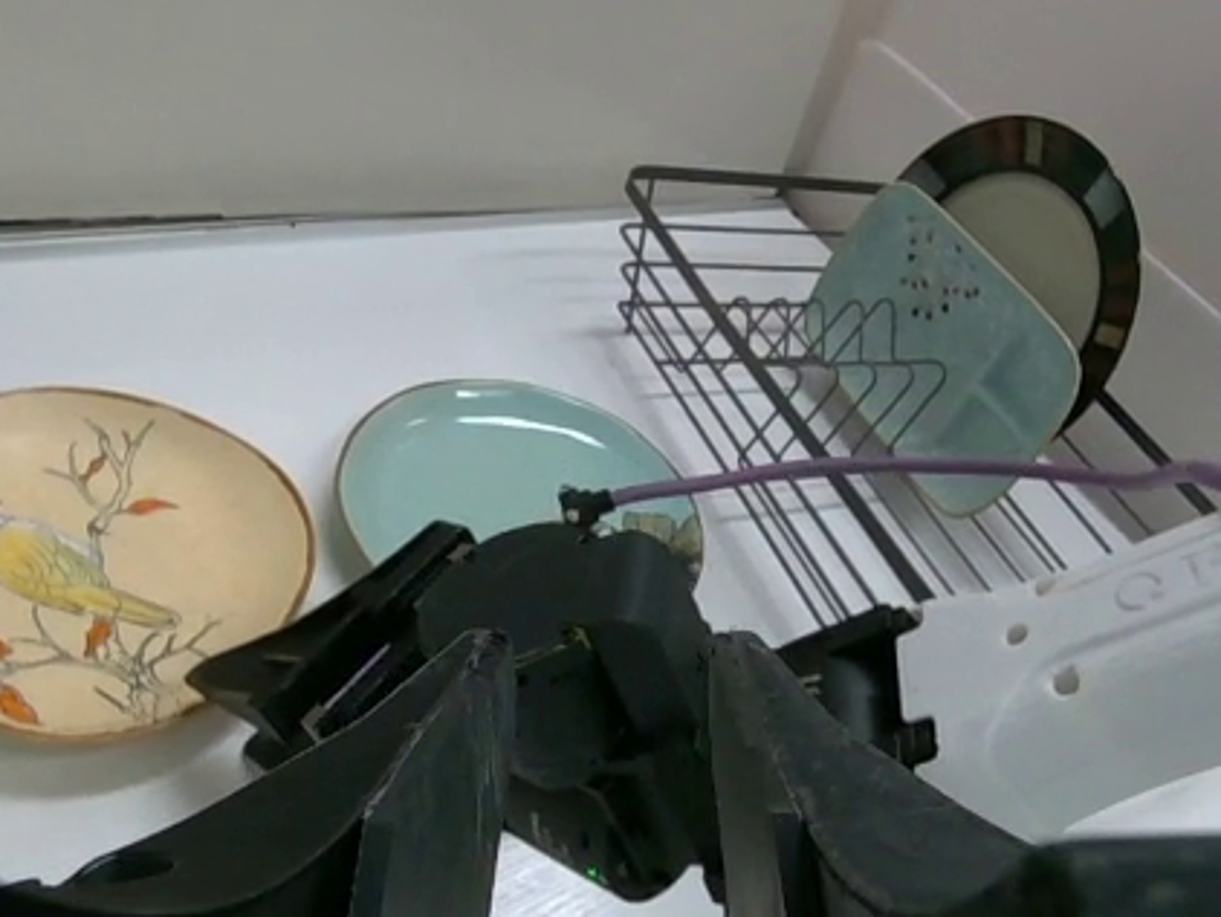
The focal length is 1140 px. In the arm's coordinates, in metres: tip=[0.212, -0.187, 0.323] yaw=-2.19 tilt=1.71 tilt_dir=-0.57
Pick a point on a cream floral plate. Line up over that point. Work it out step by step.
Cream floral plate: at (27, 559)
Where the gripper would land: below the image
Gap right in the image ≈ -0.178 m
Gap up in the image ≈ 0.249 m
Image right, in the arm's axes = (cos(yaw), sin(yaw)) = (cos(-2.19), sin(-2.19)) = (-0.580, -0.814)
Image up, in the arm's axes = (-sin(yaw), cos(yaw)) = (0.814, -0.580)
Move = gap right × image right + gap up × image up = -0.178 × (-0.580, -0.814) + 0.249 × (0.814, -0.580) = (0.306, 0.000) m
New position = tip + move = (0.212, -0.187) + (0.306, 0.000) = (0.518, -0.187) m
Length of the move = √(0.306² + 0.000²) = 0.306 m
Lined up before moving (within 0.02 m)? 0.306 ≥ 0.02, so no
